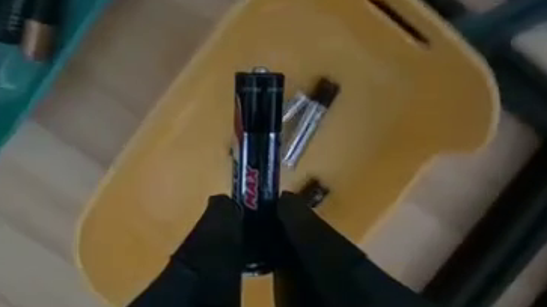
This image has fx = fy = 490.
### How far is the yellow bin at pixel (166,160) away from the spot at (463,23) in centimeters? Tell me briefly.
My estimate is 14.1 cm.

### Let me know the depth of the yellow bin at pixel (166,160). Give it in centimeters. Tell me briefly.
Close to 22.8 cm.

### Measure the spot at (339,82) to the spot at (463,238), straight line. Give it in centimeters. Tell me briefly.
roughly 10.6 cm

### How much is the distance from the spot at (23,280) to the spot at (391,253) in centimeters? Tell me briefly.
They're about 18.5 cm apart.

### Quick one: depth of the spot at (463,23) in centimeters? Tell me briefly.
21.2 cm, roughly.

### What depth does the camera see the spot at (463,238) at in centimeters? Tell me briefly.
Around 26.7 cm.

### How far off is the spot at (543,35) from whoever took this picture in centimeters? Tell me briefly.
Estimated at 24.7 cm.

